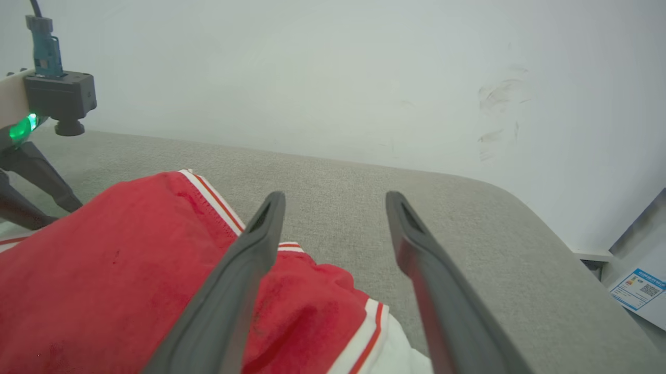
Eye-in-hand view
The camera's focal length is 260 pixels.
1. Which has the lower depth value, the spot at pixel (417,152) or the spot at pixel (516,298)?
The spot at pixel (516,298) is closer to the camera.
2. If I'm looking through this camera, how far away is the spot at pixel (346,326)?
The camera is 5.7 in from the spot at pixel (346,326).
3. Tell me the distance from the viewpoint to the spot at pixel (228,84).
It's 21.3 in away.
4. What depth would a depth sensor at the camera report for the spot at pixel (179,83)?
That's 21.4 in.
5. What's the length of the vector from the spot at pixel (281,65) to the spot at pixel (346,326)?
approx 19.9 in
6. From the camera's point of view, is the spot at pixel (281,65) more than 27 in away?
nope
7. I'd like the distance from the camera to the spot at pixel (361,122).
It's 22.4 in away.
